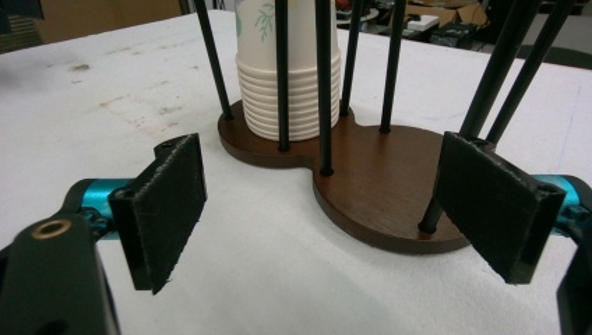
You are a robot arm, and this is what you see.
Okay, the surface at (501, 237) versus the surface at (489, 49): which one's closer to the camera?
The surface at (501, 237).

What distance separates the surface at (97, 39) from the camera, in mm?
Approximately 497 mm.

Compute the norm of the vector from the surface at (27, 189) to the surface at (501, 237). Answer in mm.
Approximately 263 mm.

Do you think the surface at (242, 57) or the surface at (222, 83) is closer to the camera?
The surface at (242, 57).

Is the surface at (185, 126) more distant from the camera than 100 mm? Write 1 for yes and 0 for no.
1

